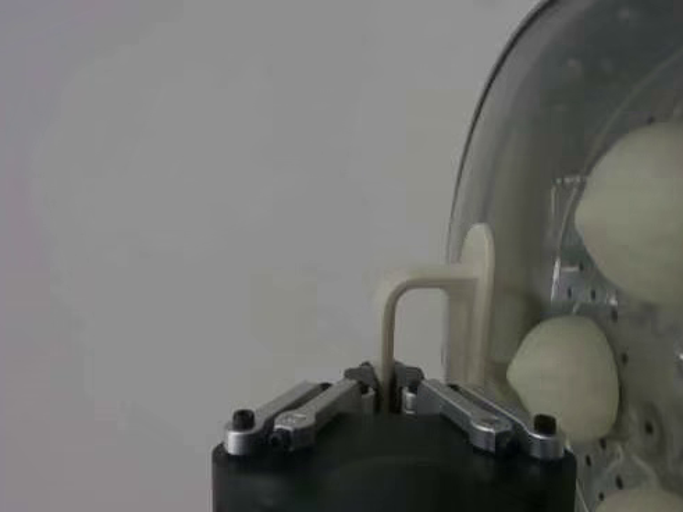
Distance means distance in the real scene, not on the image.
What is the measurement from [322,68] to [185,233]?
236mm

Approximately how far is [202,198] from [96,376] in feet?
0.763

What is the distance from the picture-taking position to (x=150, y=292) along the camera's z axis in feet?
1.704

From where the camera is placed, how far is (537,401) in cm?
25.9

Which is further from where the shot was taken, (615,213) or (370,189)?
(370,189)

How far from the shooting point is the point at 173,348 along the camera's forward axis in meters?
0.520

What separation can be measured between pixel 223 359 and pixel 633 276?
16.75 inches

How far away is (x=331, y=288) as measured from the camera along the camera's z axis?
0.517 meters

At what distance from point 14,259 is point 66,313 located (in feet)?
0.271

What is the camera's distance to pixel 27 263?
0.522 meters

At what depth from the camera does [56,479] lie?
1.729ft

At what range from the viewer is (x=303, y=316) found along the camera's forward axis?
518 millimetres

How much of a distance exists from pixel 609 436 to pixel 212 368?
397mm

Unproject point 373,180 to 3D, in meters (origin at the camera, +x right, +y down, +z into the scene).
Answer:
(0.036, -0.084, 0.513)

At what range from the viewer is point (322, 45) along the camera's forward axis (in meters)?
0.508

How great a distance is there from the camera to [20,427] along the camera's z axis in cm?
52.6

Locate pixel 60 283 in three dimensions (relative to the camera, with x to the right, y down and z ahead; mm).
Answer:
(-313, 30, 522)

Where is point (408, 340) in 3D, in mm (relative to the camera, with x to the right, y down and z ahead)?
(77, 96, 521)

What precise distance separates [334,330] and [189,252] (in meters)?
0.183

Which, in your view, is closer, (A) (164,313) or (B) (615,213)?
(B) (615,213)

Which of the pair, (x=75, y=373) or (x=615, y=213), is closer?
(x=615, y=213)
